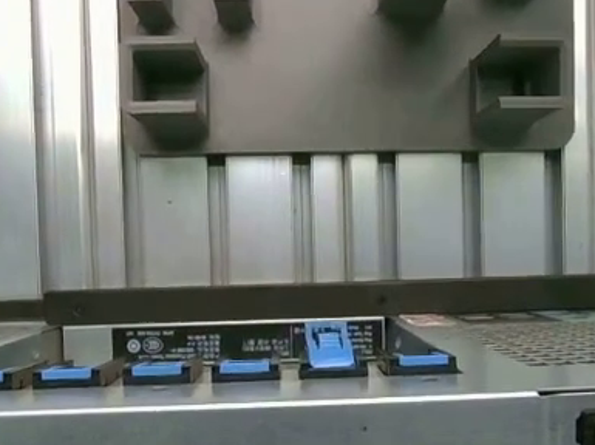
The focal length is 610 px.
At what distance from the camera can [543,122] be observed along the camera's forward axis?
0.946 feet

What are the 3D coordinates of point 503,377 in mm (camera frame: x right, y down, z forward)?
(45, 34, 131)

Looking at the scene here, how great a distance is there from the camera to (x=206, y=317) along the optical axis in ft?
0.878

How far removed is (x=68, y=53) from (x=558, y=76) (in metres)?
0.219

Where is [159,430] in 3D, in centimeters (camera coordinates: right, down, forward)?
(-2.7, 4.0, 11.4)

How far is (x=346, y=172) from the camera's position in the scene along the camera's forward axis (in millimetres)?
290

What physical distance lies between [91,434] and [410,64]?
229 mm

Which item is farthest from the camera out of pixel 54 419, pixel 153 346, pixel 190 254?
pixel 190 254

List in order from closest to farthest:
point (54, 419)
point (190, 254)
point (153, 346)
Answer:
1. point (54, 419)
2. point (153, 346)
3. point (190, 254)

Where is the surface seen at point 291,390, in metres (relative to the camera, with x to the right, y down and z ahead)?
(-0.001, 0.035, 0.125)

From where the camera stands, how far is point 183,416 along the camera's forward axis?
0.115 meters

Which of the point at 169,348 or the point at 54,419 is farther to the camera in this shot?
the point at 169,348

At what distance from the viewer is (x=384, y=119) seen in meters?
0.288

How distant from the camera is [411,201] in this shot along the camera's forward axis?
0.289m

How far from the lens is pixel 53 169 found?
289 mm

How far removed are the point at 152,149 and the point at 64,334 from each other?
0.306 ft

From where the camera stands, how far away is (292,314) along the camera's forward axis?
26.8cm

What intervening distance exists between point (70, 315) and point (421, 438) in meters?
0.196

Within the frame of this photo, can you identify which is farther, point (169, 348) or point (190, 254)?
point (190, 254)

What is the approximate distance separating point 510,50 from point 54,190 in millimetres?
213

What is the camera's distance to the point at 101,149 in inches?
11.42

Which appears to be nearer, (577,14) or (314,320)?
(314,320)

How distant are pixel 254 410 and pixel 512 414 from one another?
50 mm
